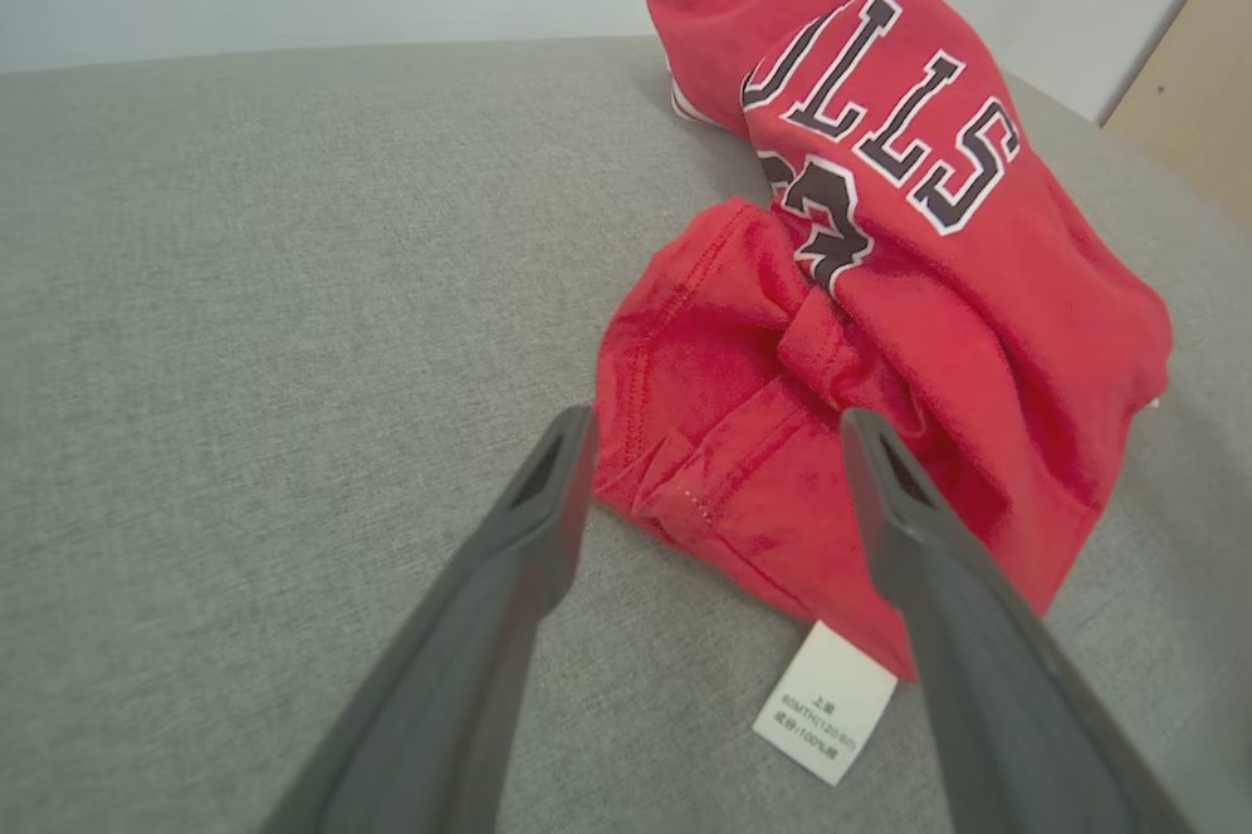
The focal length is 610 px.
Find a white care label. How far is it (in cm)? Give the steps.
Location: (827, 704)
Endpoints: (789, 758), (862, 653)
Size in pixels = sqrt((862 - 789)^2 + (758 - 653)^2) = 128 px
Physical size: about 3.3 cm
Distance from the camera = focal length * physical size / size in pixels = 610 * 3.3 / 128 = 15.7 cm
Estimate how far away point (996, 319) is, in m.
0.185
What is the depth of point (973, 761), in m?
0.061
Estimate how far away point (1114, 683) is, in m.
0.188
